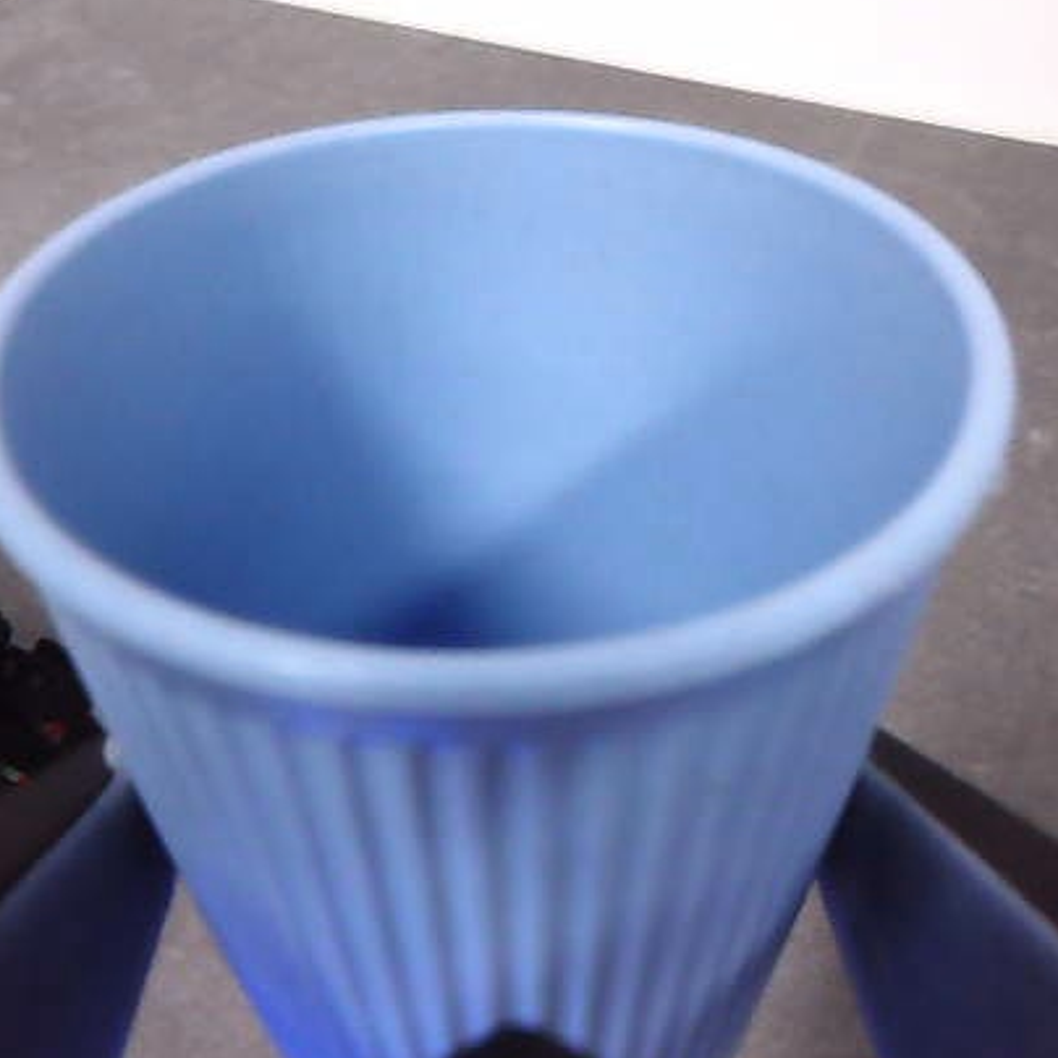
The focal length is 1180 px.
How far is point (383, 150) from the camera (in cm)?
11.2
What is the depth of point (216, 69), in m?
0.843
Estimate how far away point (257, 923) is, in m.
0.085
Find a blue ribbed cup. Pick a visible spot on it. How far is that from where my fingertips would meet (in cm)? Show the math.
Where the fingertips would meet: at (499, 727), depth ≈ 13.4 cm
Blue ribbed cup: at (483, 488), depth ≈ 13.5 cm
Forward = object depth - fingertip depth = 13.5 - 13.4 = 0.1 cm
Right of the fingertips ≈ -0.2 cm
Down from the fingertips ≈ -2.7 cm
Distance = √(forward² + right² + down²) = √(0.1² + (-0.2)² + (-2.7)²) = 2.7 cm
